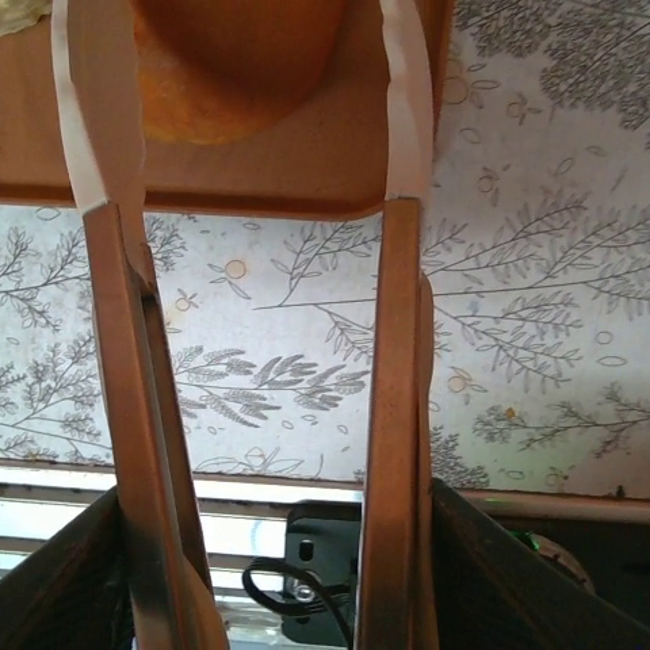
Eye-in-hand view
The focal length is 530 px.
**Question:** left or right for the bun at <237, 81>
A. left
B. right
**Answer:** A

**Question:** From the wrist camera's point of view, how high or low is the bun at <237, 81> relative to the gripper's aim?
A. 6.6cm up
B. 6.6cm down
**Answer:** A

**Question:** How far away along the pointing direction is the bun at <237, 81> from the gripper fingertips?
A. 20.4cm
B. 13.8cm
C. 30.0cm
**Answer:** B

